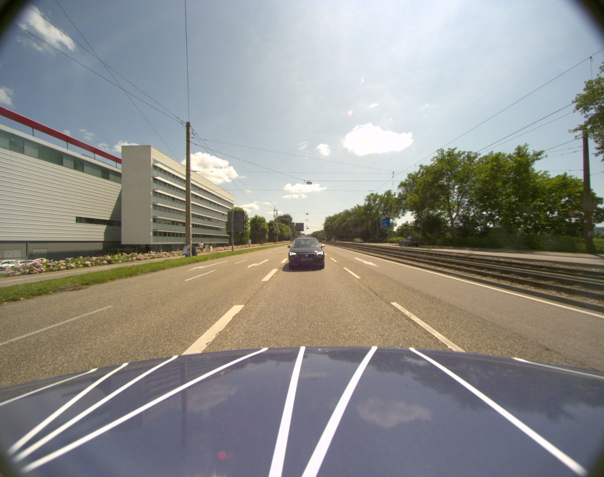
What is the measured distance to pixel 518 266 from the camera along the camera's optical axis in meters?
11.5

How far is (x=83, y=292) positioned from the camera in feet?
25.3

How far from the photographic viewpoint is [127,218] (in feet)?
174

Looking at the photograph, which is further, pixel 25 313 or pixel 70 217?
pixel 70 217

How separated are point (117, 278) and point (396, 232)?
71349mm

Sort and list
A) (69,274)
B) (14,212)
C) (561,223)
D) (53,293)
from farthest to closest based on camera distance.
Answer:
(14,212)
(561,223)
(69,274)
(53,293)

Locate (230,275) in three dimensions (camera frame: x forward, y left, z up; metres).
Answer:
(10.29, 3.51, -1.68)

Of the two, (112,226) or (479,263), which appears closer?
(479,263)

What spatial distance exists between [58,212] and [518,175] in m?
84.5

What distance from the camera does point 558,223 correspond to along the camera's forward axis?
93.2ft

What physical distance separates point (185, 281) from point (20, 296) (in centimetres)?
440

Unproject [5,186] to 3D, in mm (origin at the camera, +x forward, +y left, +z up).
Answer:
(39355, 55175, 9998)

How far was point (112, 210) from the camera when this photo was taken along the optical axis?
6051 cm

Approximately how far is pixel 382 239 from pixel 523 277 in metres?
60.6

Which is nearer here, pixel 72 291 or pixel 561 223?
pixel 72 291

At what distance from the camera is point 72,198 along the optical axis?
50.5 m

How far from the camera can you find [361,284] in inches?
290

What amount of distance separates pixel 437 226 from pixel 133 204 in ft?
233

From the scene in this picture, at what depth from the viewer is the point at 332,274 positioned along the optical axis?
9545 mm

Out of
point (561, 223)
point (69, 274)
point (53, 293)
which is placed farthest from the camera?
point (561, 223)

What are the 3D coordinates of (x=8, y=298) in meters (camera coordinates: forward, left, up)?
(6.16, 8.55, -1.68)

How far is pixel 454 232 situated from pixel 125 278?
140ft

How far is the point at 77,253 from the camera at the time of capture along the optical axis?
169ft
